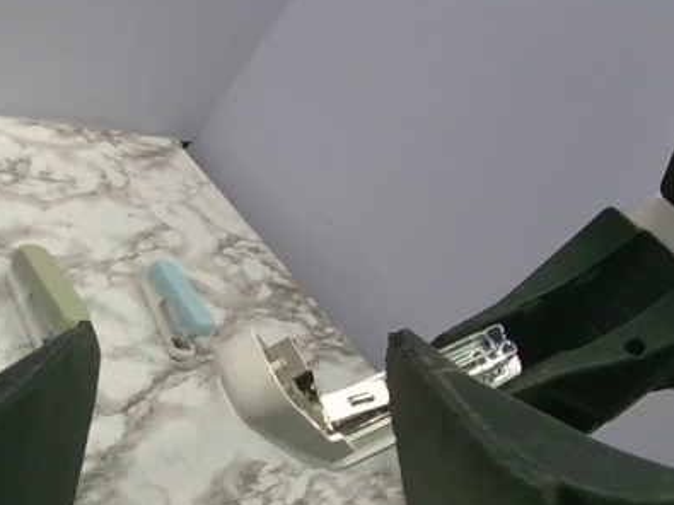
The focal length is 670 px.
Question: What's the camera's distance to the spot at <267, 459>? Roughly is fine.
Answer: 61 cm.

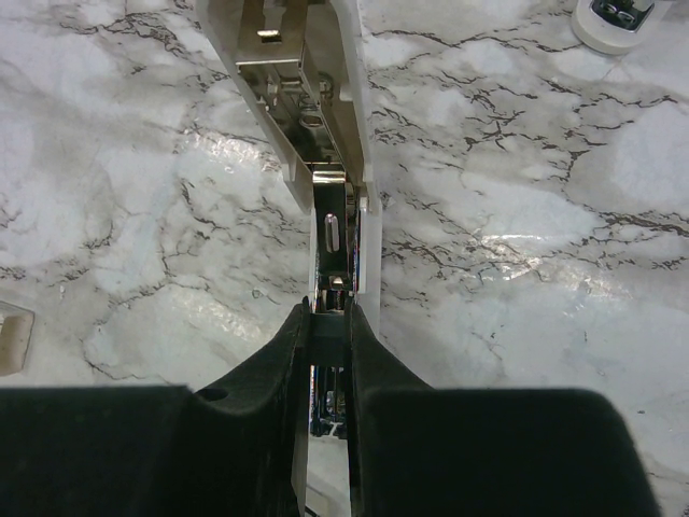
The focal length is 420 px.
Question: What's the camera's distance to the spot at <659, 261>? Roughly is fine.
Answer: 16 cm.

